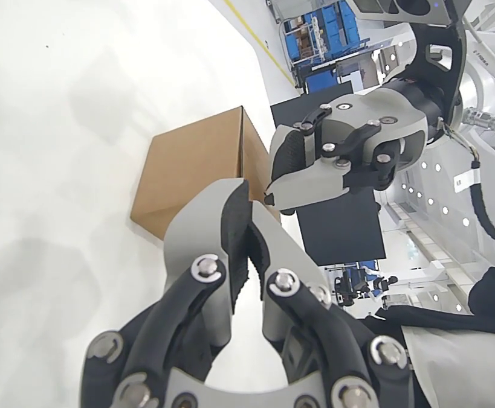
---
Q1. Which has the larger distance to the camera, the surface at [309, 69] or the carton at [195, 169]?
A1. The surface at [309, 69]

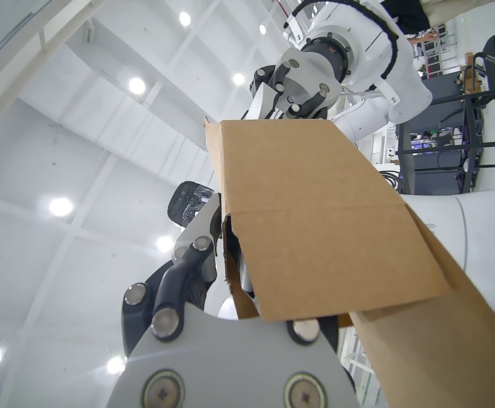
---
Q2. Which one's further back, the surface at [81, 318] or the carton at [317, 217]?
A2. The surface at [81, 318]

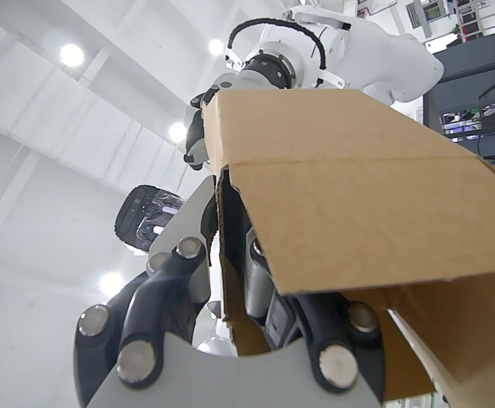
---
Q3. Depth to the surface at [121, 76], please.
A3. 414.2 cm

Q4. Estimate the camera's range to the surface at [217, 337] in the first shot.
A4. 8.8 cm

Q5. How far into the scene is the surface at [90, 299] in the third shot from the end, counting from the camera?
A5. 15.1 cm

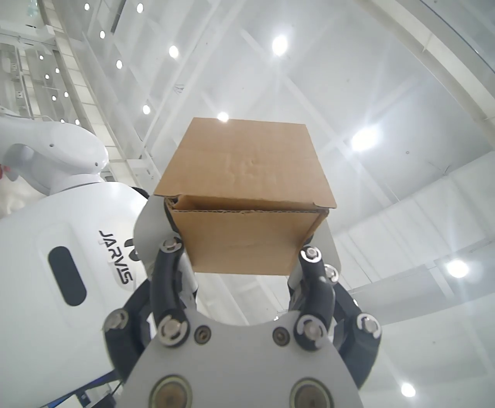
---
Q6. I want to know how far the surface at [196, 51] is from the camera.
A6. 320.1 cm

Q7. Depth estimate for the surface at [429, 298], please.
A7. 215.3 cm

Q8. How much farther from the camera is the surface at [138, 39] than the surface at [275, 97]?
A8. 99.4 cm

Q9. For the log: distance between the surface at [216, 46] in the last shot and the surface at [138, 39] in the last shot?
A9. 227.8 cm

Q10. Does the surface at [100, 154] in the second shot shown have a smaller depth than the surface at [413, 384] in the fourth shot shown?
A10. No

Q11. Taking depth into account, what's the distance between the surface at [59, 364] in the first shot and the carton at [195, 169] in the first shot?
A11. 12.8 cm

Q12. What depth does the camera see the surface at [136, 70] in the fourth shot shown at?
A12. 407.2 cm

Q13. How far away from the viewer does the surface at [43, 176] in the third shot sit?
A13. 390.5 cm

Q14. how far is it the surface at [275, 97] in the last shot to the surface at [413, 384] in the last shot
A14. 487.0 cm

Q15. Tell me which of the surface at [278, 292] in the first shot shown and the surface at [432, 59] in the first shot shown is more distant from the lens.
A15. The surface at [432, 59] in the first shot shown

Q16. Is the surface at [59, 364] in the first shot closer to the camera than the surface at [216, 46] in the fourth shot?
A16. Yes

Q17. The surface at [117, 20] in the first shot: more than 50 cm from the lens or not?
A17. No

